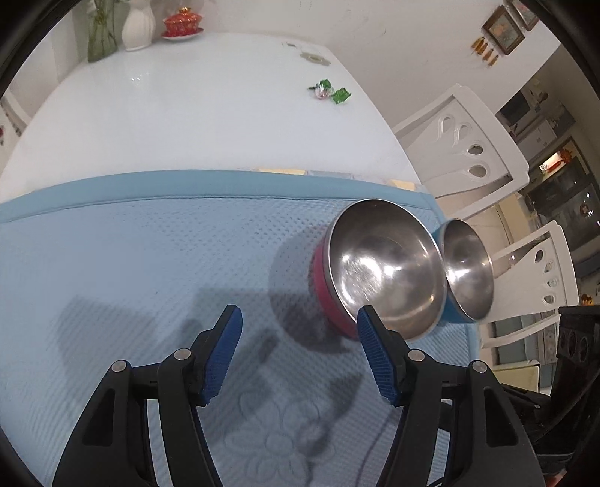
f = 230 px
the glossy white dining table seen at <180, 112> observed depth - 251 mm.
